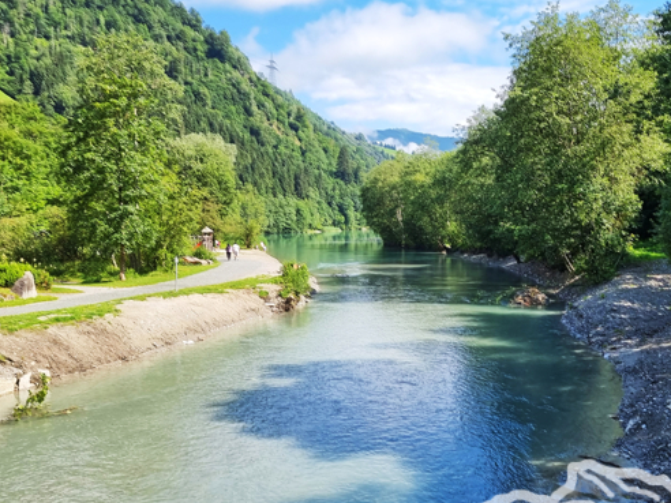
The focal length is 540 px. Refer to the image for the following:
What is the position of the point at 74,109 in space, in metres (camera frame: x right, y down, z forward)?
(-18.83, -10.39, 42.98)

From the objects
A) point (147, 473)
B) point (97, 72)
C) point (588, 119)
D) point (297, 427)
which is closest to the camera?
point (147, 473)

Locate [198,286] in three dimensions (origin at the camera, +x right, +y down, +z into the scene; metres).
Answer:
(-9.07, 2.42, 38.50)

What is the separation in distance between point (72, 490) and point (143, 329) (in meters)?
16.1

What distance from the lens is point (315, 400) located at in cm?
2015

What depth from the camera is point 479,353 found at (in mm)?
25588

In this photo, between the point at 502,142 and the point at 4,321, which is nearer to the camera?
the point at 4,321

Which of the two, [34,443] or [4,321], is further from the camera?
[4,321]

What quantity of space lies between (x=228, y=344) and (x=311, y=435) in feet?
46.3

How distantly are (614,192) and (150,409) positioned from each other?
116 feet

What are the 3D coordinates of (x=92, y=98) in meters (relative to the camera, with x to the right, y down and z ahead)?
(-17.78, -11.35, 43.41)

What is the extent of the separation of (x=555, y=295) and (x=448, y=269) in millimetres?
26055

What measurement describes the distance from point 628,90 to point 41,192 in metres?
58.1

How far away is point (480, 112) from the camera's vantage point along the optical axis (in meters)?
73.1

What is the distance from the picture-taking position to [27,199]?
59300mm

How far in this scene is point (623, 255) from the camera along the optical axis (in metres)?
40.8

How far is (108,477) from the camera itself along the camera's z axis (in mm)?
14598

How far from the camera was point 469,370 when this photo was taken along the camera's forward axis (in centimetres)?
2291

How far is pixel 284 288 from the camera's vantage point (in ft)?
137

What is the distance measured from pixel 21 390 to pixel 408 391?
14.7m

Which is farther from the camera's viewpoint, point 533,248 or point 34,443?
point 533,248

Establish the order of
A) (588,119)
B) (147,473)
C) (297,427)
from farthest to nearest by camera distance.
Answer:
(588,119), (297,427), (147,473)

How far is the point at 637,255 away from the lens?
42535mm
